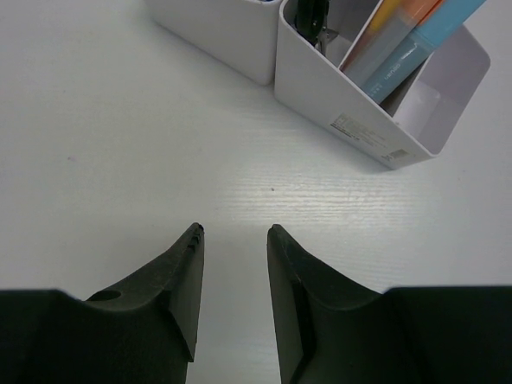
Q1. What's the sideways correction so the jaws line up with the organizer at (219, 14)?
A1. 1.1 cm left

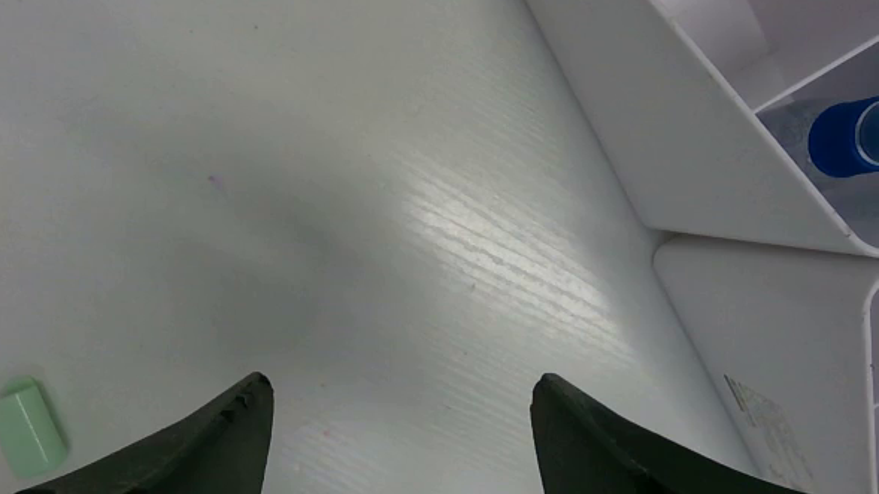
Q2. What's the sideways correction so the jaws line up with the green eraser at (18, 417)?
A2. 17.6 cm left

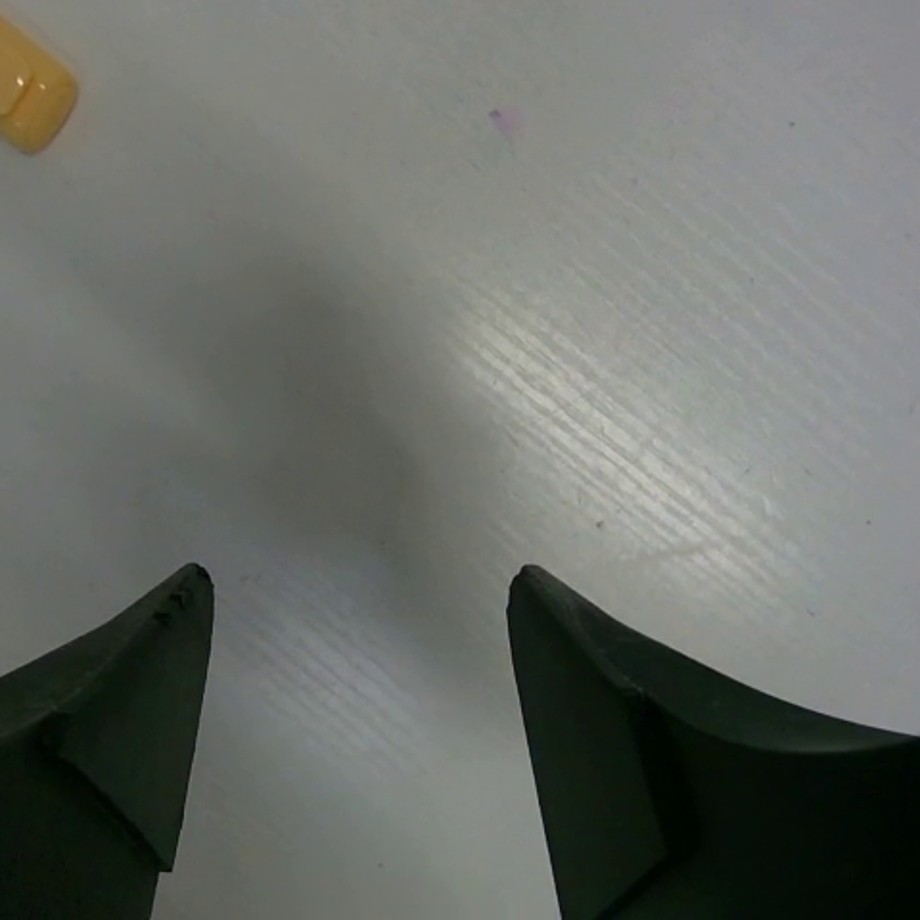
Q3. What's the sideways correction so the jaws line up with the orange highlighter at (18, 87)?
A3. 8.2 cm left

